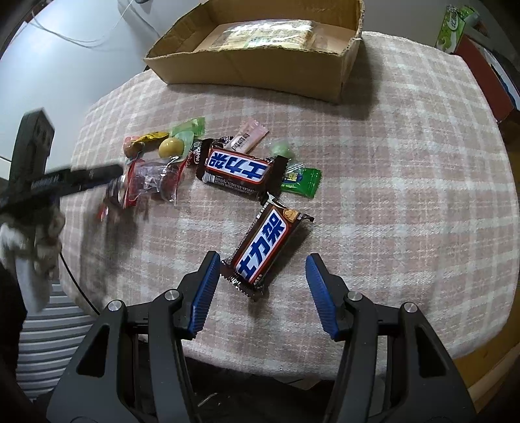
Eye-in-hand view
How broad is the green packet? Round it.
3 centimeters.
Range to the pink sachet? Round it.
18 centimeters.
If I drew a straight line from the pink checked tablecloth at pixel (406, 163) to the wrapped bread pack at pixel (270, 34), how long would it be? Round it.
19 centimeters.
Where along the depth axis is the green packet, counting from the camera? Round it.
15 centimeters.
